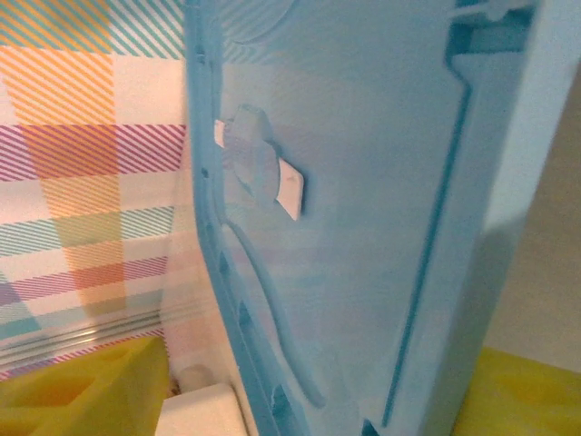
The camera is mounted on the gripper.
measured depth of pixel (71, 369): 7.2 cm
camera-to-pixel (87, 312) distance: 79.9 cm
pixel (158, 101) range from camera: 38.3 cm
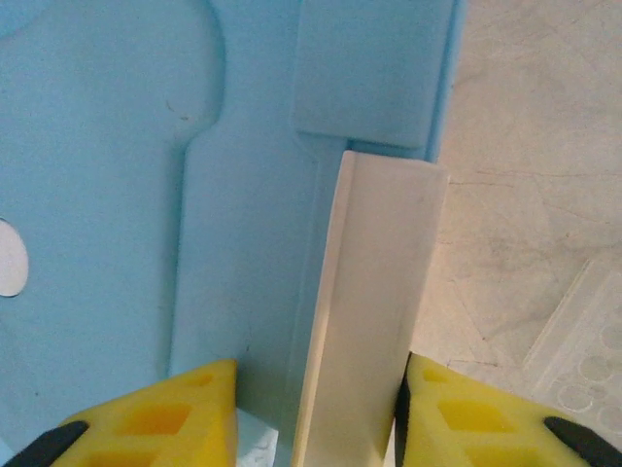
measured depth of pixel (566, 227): 21.1 cm
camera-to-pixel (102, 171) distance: 10.0 cm
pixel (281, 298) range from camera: 8.4 cm
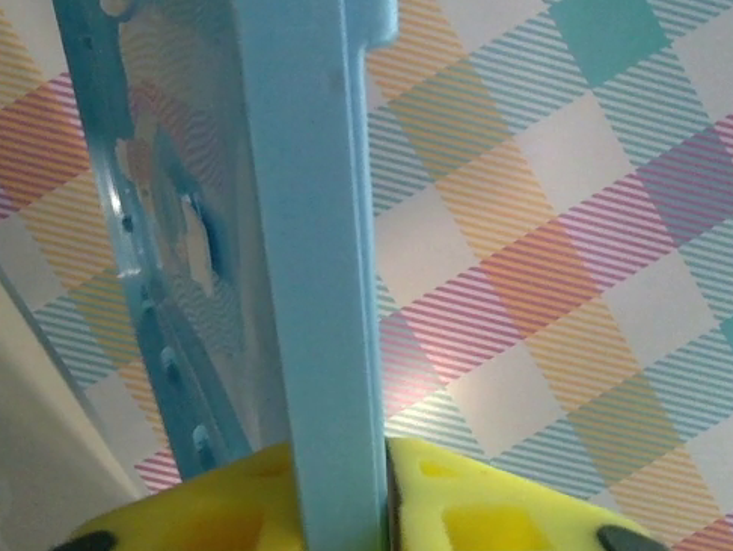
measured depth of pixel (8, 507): 29.2 cm
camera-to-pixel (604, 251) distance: 57.9 cm
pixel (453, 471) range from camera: 7.9 cm
